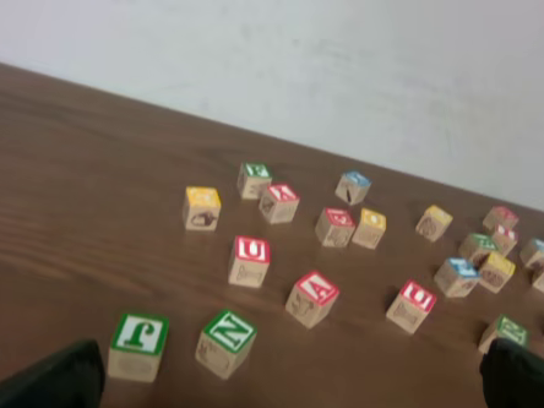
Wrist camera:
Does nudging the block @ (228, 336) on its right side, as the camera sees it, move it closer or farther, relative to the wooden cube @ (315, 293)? farther
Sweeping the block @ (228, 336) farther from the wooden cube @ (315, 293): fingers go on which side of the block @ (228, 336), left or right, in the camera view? right
